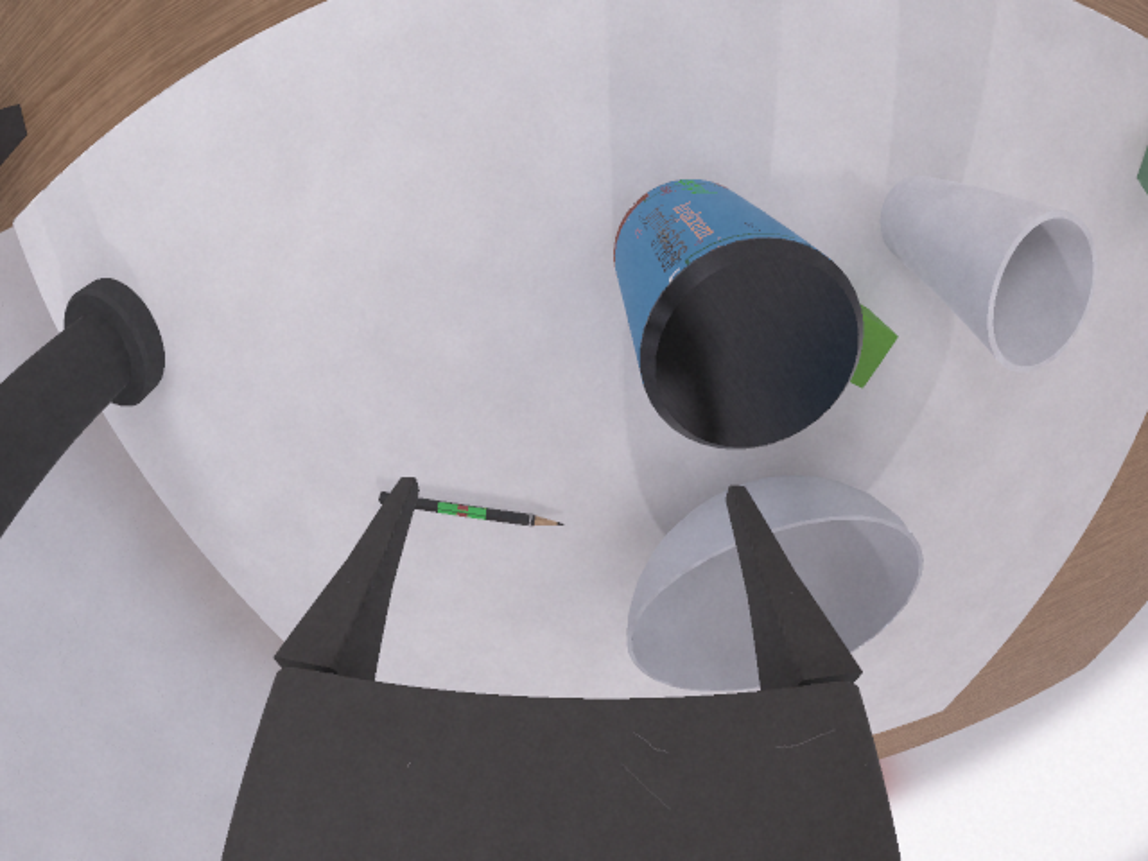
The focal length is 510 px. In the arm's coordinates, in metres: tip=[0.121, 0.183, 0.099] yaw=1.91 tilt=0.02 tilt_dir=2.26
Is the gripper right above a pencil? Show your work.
Pencil: pixel (478, 512)
Where the gripper would land: (571, 323)
Gap right in the image ≈ -0.059 m
Gap up in the image ≈ -0.131 m
Image right, in the arm's axes = (cos(yaw), sin(yaw)) = (cos(1.91), sin(1.91)) = (-0.333, 0.943)
Image up, in the arm's axes = (-sin(yaw), cos(yaw)) = (-0.943, -0.333)
Move = gap right · image right + gap up · image up = -0.059 · (-0.333, 0.943) + (-0.131) · (-0.943, -0.333) = (0.143, -0.012) m
Goal = tip + move = (0.121, 0.183) + (0.143, -0.012) = (0.264, 0.171) m
Length of the move = √(0.143² + (-0.012)²) = 0.144 m
Lined up (within 0.02 m)? 0.144 ≥ 0.02, so no
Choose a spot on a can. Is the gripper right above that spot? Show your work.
Can: pixel (732, 316)
Where the gripper would land: (571, 323)
Gap right in the image ≈ 0.044 m
Gap up in the image ≈ 0.055 m
Image right, in the arm's axes = (cos(yaw), sin(yaw)) = (cos(1.91), sin(1.91)) = (-0.333, 0.943)
Image up, in the arm's axes = (-sin(yaw), cos(yaw)) = (-0.943, -0.333)
Move = gap right · image right + gap up · image up = 0.044 · (-0.333, 0.943) + 0.055 · (-0.943, -0.333) = (-0.067, 0.023) m
Goal = tip + move = (0.121, 0.183) + (-0.067, 0.023) = (0.054, 0.206) m
Length of the move = √((-0.067)² + 0.023²) = 0.071 m
Lined up (within 0.02 m)? 0.071 ≥ 0.02, so no
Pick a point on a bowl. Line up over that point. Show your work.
Bowl: pixel (713, 598)
Where the gripper would land: (571, 323)
Gap right in the image ≈ 0.115 m
Gap up in the image ≈ -0.219 m
Image right, in the arm's axes = (cos(yaw), sin(yaw)) = (cos(1.91), sin(1.91)) = (-0.333, 0.943)
Image up, in the arm's axes = (-sin(yaw), cos(yaw)) = (-0.943, -0.333)
Move = gap right · image right + gap up · image up = 0.115 · (-0.333, 0.943) + (-0.219) · (-0.943, -0.333) = (0.168, 0.181) m
Goal = tip + move = (0.121, 0.183) + (0.168, 0.181) = (0.289, 0.364) m
Length of the move = √(0.168² + 0.181²) = 0.247 m
Lined up already (within 0.02 m)? 0.247 ≥ 0.02, so no
